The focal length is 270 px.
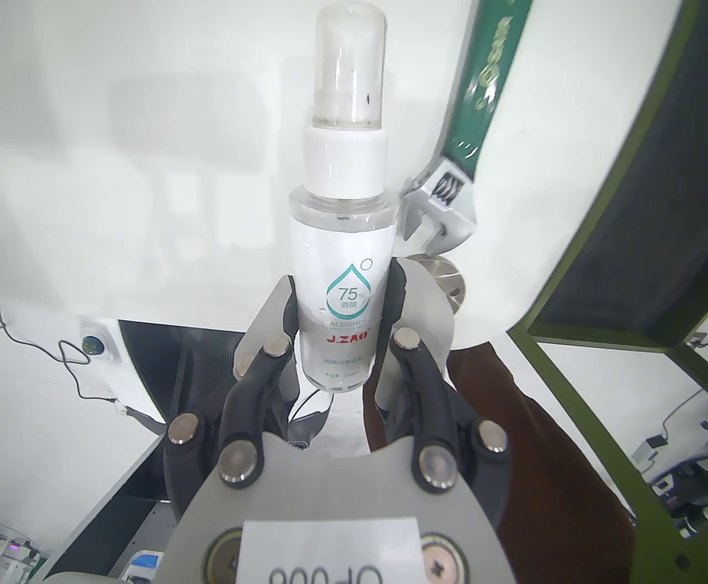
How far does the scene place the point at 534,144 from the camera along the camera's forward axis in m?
0.12

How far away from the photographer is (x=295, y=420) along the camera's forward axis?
70.3 cm

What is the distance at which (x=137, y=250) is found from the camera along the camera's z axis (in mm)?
155

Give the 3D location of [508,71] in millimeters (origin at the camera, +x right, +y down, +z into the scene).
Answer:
(69, -88, 103)

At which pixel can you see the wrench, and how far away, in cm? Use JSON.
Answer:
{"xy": [470, 138], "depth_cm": 11.7}

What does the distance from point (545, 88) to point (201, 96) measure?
156 mm

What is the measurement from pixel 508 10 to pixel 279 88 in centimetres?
9.7

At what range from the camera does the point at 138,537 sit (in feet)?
1.55

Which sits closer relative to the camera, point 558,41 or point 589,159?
point 558,41

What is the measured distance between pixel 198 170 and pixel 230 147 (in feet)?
0.07

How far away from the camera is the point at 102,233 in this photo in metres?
0.15

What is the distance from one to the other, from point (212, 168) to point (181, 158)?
0.051 feet

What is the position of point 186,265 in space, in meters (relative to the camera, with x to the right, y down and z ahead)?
(-0.097, -0.010, 0.160)

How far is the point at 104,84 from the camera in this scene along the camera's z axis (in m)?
0.11

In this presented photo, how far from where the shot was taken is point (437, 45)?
0.342 feet

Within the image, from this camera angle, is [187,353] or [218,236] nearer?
[218,236]

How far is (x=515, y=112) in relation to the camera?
0.12 m

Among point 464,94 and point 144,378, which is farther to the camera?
point 144,378
